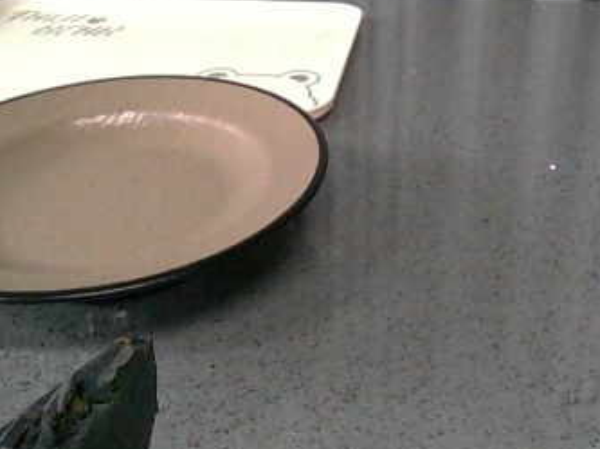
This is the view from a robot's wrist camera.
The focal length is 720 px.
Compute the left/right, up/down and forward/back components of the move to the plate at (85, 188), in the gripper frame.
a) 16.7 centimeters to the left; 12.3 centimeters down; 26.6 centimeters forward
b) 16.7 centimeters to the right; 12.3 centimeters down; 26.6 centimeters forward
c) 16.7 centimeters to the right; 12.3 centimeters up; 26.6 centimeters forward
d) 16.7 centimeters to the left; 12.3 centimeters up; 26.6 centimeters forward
a
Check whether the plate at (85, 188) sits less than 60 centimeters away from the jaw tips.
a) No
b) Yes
b
